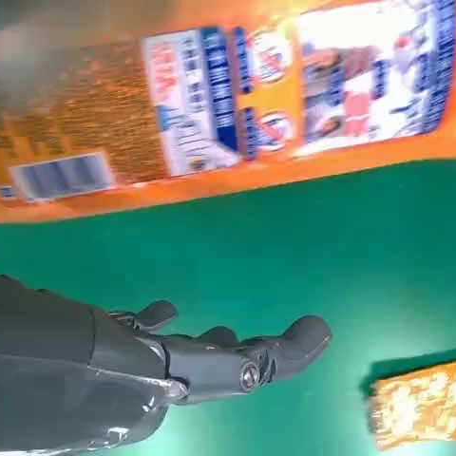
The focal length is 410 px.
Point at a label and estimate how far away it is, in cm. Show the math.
Position in the image: (379, 47)
Opposite edges: (303, 77), (452, 76)
Span in pixels = √((452 − 303)² + (77 − 76)²) = 149 px
Physical span ≈ 4.8 cm
Distance = focal length × physical span ÷ span in pixels = 410 × 4.8 ÷ 149 = 13.2 cm
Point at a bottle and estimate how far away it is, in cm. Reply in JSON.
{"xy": [136, 104], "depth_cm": 12.8}
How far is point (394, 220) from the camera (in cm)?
24.1
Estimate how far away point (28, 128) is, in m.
0.13
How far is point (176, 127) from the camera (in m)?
0.13
